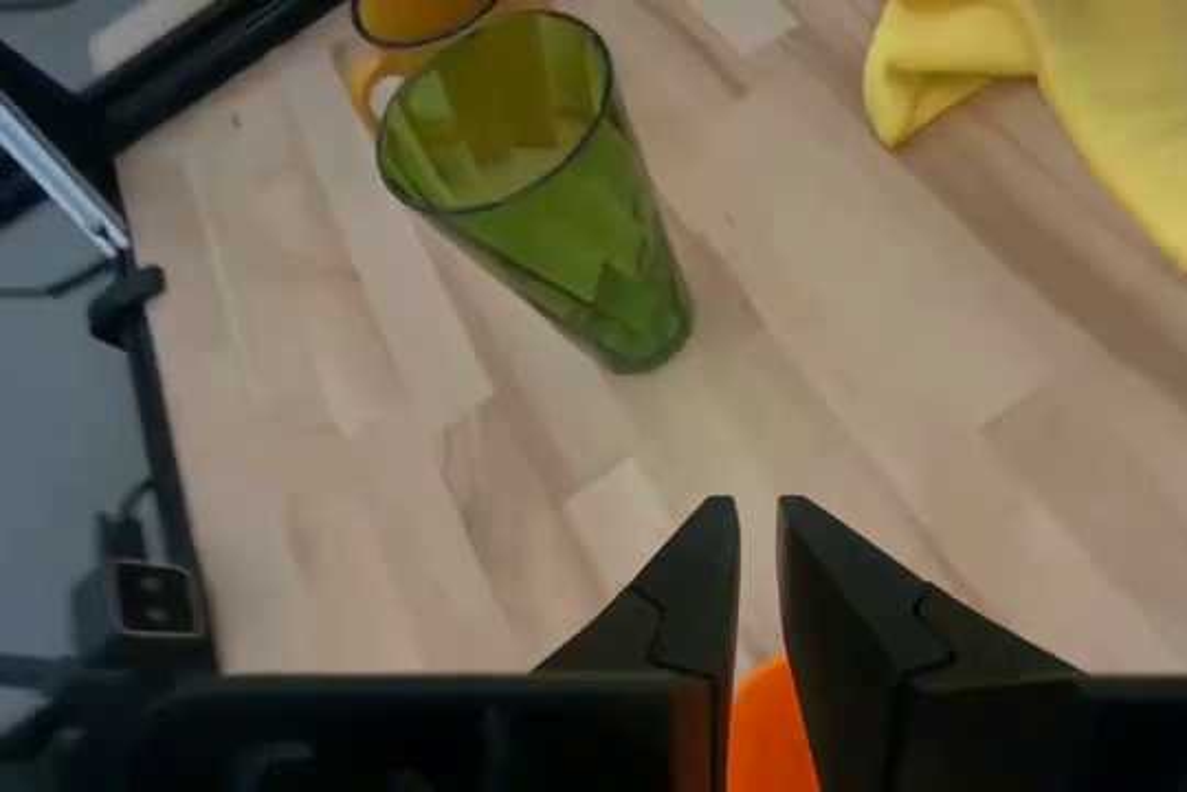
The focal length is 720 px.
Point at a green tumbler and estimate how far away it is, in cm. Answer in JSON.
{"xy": [511, 161], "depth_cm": 30.3}
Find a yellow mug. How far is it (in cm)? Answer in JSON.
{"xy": [398, 31], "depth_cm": 39.1}
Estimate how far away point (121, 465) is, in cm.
44.2
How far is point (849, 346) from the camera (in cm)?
35.0
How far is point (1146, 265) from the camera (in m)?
0.329
